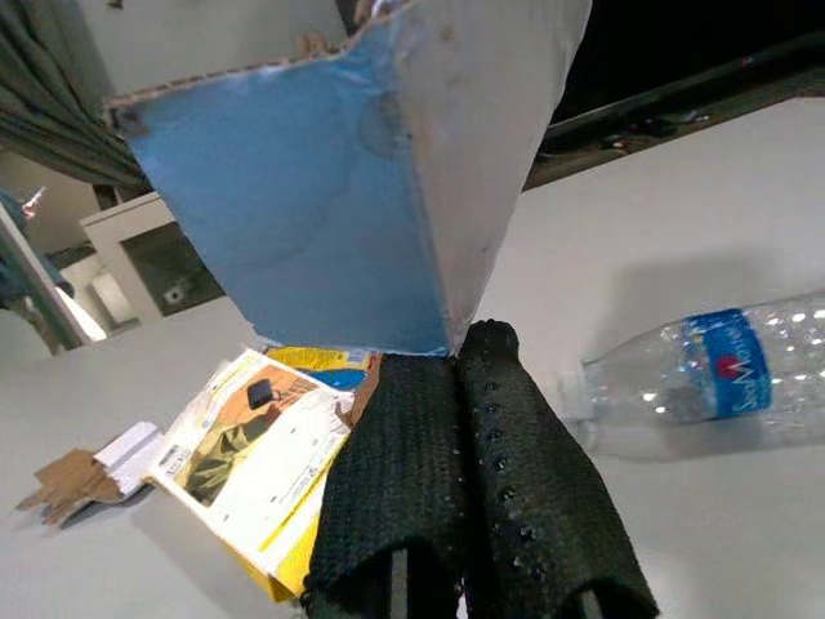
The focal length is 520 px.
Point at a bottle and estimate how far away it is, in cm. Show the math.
Location: (745, 368)
Endpoints: (693, 317), (710, 453)
Span in pixels = √((710 - 693)² + (453 - 317)²) = 137 px
Real span ≈ 6.2 cm
Depth = focal length × real span / span in pixels = 520 × 6.2 / 137 = 23.5 cm
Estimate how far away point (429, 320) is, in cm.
7.6
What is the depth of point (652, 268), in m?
0.411
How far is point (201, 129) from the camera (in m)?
0.064
